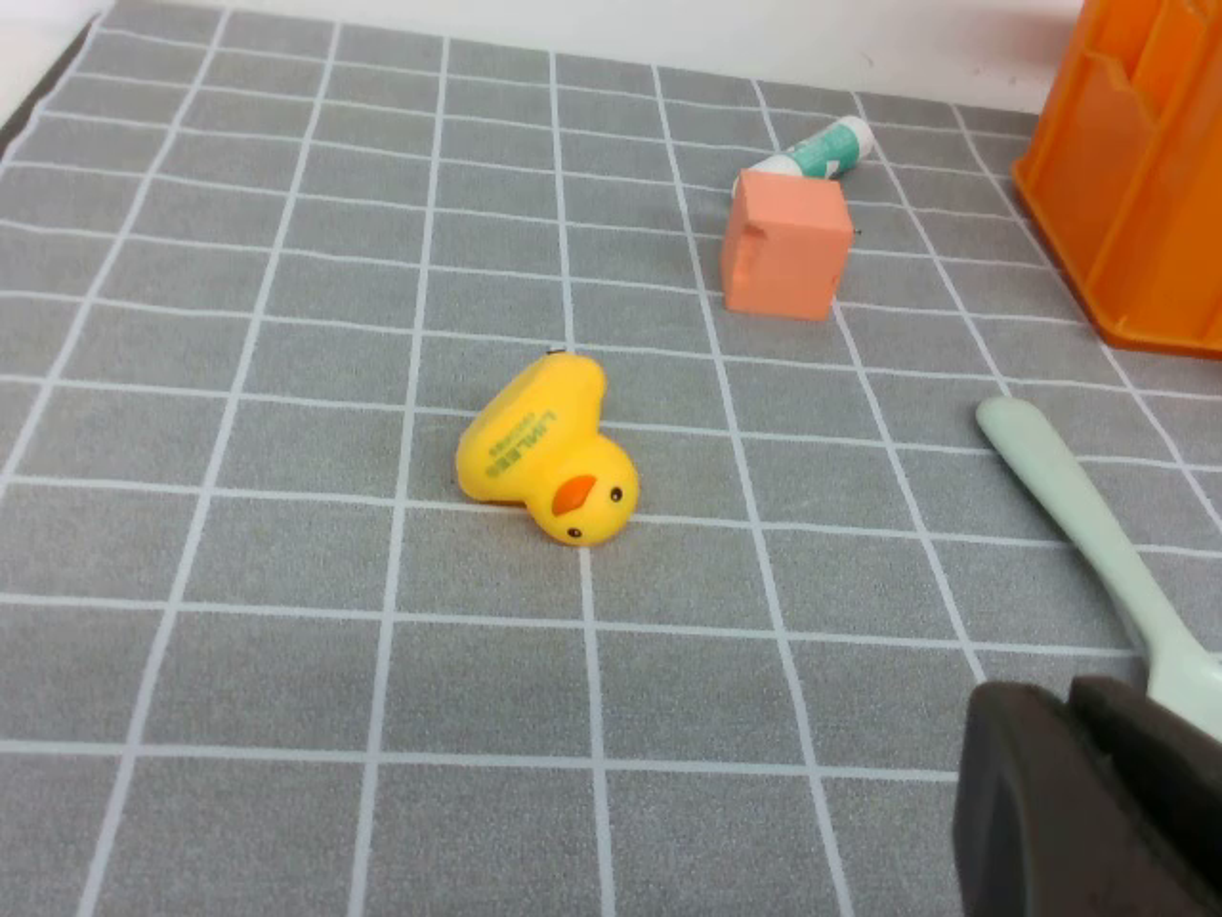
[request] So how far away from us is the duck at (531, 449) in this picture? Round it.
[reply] approximately 0.28 metres
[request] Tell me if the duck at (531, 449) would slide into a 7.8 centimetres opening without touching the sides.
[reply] yes
